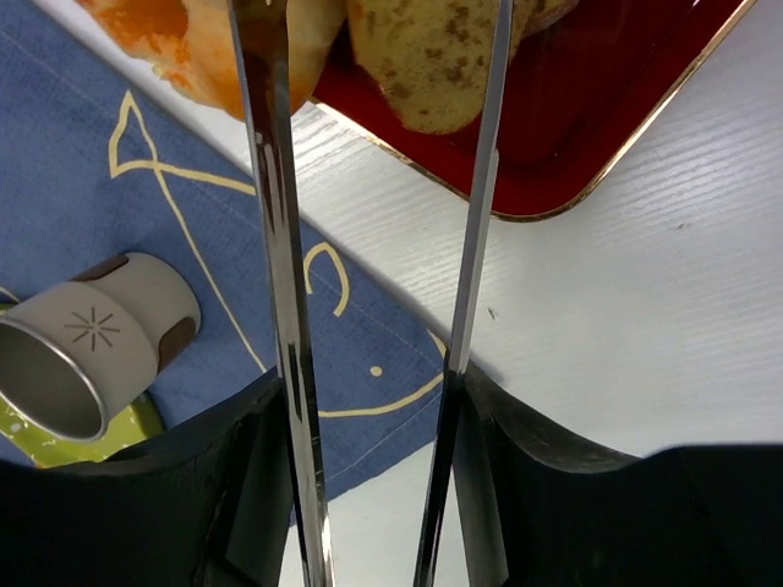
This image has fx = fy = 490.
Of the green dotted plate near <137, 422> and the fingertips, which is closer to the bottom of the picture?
the green dotted plate near <137, 422>
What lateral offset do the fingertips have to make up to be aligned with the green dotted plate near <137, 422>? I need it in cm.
left: 17.6 cm
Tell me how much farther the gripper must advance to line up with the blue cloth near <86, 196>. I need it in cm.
13.2 cm
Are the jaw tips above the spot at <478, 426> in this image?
yes
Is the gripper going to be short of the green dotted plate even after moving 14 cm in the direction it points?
no
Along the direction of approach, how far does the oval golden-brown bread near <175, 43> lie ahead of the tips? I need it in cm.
9.9 cm
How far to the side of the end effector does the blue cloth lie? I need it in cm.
left: 16.4 cm
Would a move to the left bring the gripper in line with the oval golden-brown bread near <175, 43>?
yes
